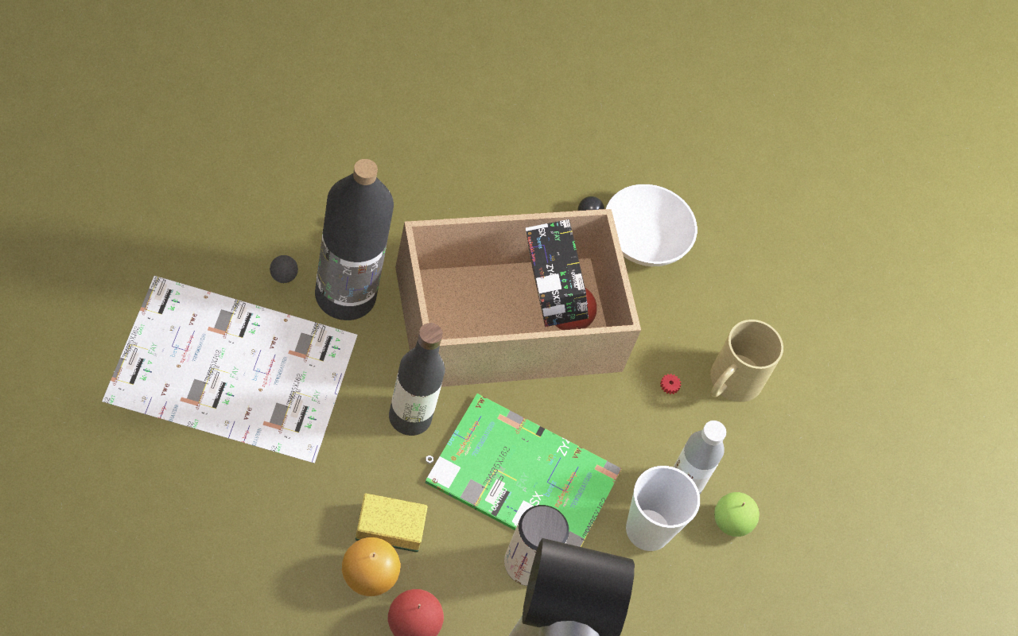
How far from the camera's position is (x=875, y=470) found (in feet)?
8.35

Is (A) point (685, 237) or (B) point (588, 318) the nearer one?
(B) point (588, 318)

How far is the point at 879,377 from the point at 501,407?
571mm

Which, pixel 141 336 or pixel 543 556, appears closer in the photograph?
pixel 543 556

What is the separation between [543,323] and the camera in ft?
8.45

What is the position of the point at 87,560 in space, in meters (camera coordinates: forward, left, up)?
(2.290, 0.539, -0.310)

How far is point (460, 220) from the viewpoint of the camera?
2502mm

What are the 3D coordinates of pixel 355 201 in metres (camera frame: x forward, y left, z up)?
(2.311, 0.199, 0.150)

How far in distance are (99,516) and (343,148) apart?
685 mm

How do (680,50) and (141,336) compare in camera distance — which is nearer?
(141,336)

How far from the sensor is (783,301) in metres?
2.67

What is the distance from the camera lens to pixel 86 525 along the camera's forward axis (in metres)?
2.31

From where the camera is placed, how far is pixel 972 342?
8.808 feet

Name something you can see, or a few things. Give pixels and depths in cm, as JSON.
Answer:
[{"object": "box", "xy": [557, 273], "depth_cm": 245.6}]

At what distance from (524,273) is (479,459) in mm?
316

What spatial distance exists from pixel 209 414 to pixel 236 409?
3.7cm

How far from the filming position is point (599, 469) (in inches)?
97.03

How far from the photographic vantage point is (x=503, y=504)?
2.41 metres
